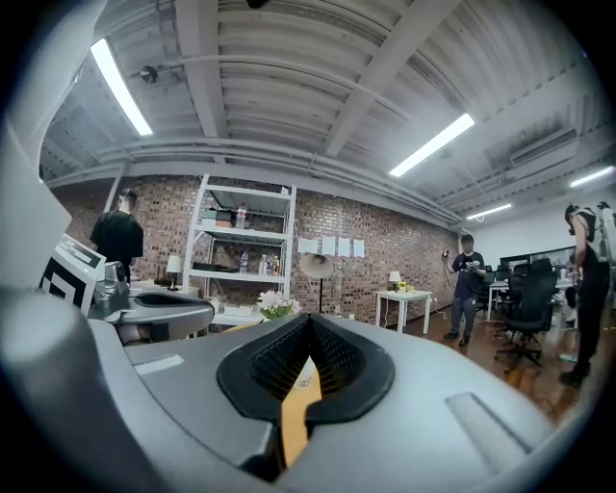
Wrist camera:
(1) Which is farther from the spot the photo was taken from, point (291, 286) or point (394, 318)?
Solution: Point (394, 318) is the farther one.
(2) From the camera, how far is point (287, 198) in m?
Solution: 1.45 m, roughly.
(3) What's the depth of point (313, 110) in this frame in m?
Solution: The camera is 1.41 m from point (313, 110).
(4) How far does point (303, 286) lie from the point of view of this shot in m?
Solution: 1.97 m.
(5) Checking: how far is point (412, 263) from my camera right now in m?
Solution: About 2.67 m from the camera.
